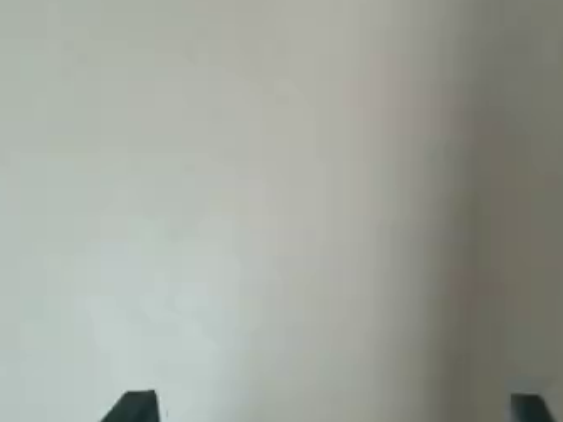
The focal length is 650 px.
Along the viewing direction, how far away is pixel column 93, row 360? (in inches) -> 20.0
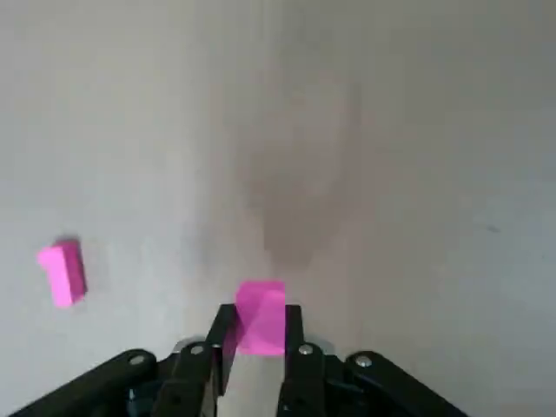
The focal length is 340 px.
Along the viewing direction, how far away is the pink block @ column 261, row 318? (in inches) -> 5.9
